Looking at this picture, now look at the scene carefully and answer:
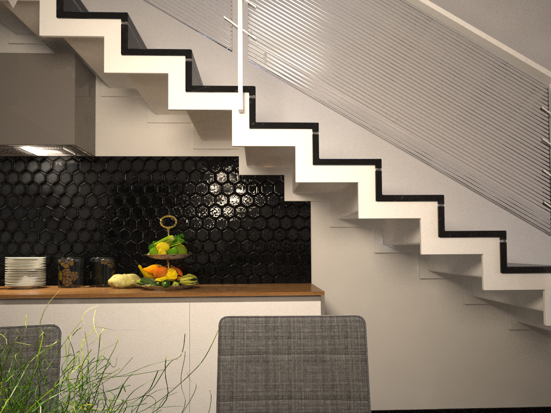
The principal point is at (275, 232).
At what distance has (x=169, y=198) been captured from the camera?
3.06 meters

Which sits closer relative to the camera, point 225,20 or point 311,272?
point 225,20

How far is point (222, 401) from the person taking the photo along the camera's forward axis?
52.1 inches

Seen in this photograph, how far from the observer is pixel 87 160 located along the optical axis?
3.05 meters

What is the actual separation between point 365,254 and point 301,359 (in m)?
1.84

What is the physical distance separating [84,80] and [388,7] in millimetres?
1806

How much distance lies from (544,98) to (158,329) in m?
2.18

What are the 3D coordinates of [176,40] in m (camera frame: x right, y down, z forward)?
(-0.65, -1.26, 3.12)

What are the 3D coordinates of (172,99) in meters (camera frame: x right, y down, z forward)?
(-0.48, -0.62, 2.20)

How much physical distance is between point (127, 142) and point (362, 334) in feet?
7.45

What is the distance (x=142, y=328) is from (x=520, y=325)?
7.82 ft

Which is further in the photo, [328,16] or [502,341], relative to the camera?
[502,341]

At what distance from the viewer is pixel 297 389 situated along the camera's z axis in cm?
134

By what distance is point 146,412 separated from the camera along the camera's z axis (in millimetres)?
2430

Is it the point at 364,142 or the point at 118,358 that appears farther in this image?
the point at 364,142

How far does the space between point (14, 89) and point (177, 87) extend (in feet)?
3.78

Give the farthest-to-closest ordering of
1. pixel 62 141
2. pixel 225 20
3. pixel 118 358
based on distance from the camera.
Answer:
pixel 62 141 → pixel 118 358 → pixel 225 20

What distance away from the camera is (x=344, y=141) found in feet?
10.3

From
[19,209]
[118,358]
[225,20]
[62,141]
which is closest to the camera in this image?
[225,20]

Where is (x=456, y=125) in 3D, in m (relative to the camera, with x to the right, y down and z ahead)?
(0.83, -0.49, 2.20)

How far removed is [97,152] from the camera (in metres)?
3.07

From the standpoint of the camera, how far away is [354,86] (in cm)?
219

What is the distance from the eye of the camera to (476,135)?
2.20 m
